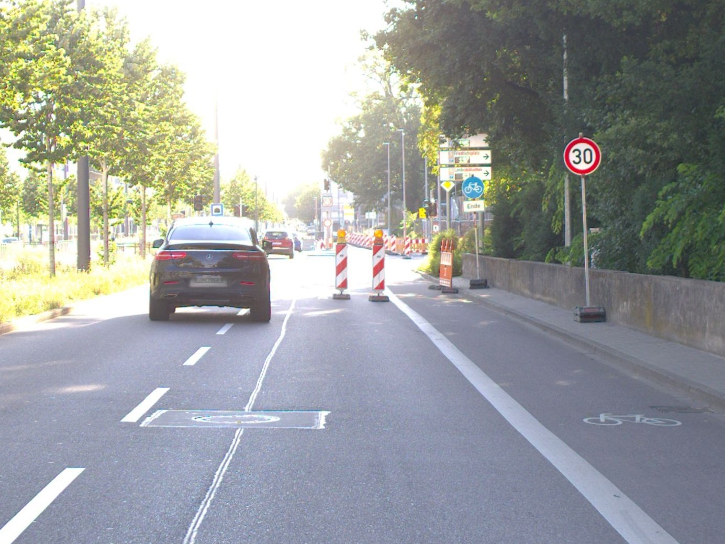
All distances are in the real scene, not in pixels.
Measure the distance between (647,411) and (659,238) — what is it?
528 inches

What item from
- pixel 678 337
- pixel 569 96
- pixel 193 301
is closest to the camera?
pixel 678 337

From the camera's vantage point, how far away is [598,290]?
102 feet

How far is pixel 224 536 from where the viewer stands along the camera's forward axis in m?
9.06

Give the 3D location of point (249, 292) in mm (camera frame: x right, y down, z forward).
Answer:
(-1795, 323, 28553)

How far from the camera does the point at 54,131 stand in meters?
39.3

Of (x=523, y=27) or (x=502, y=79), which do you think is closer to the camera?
(x=523, y=27)

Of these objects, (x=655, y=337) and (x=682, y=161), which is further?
(x=682, y=161)

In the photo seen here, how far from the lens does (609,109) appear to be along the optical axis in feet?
103

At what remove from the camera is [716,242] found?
2352 cm

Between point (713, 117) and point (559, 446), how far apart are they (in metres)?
12.5

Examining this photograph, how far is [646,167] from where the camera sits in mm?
30539

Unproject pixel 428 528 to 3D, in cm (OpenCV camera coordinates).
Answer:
(35, 134, 948)

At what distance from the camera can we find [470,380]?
1885 centimetres

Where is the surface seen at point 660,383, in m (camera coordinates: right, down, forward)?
(3.12, 1.16, 18.86)

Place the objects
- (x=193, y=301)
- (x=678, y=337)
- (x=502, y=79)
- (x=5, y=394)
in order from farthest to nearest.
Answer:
(x=502, y=79) → (x=193, y=301) → (x=678, y=337) → (x=5, y=394)

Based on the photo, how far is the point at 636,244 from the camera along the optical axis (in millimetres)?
31313

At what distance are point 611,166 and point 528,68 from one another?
1916 cm

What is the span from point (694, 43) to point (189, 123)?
3219 cm

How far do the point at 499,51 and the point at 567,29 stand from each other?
24.4 ft

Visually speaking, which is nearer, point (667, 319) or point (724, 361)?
point (724, 361)

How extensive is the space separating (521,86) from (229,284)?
16.3 meters

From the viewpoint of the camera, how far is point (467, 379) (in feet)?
62.4
